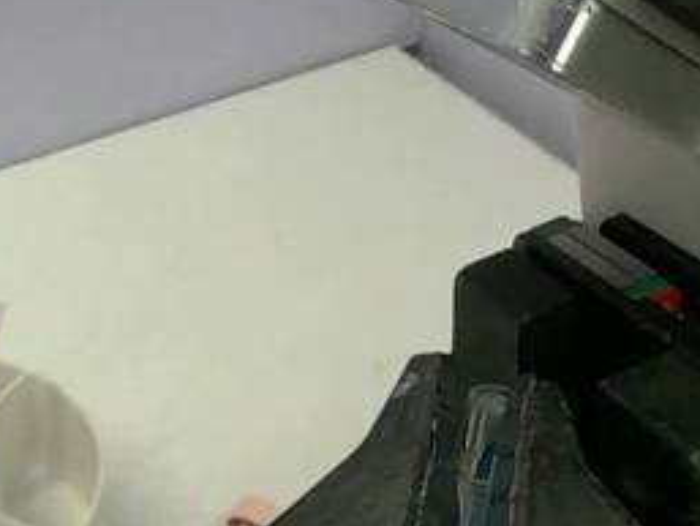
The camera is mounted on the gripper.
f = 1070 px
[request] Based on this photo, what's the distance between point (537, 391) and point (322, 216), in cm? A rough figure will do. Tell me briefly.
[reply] Straight-line distance, point (537, 391) to point (322, 216): 66 centimeters.
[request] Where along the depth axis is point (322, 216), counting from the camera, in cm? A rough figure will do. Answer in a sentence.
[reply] Point (322, 216) sits 79 centimeters from the camera.
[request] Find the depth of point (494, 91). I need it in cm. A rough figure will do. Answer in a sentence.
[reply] The distance from the camera to point (494, 91) is 98 centimeters.
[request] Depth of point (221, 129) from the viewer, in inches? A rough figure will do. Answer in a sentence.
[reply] The distance from the camera to point (221, 129) is 34 inches.
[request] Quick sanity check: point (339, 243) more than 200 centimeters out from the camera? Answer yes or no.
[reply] no
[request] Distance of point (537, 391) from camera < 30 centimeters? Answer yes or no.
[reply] yes
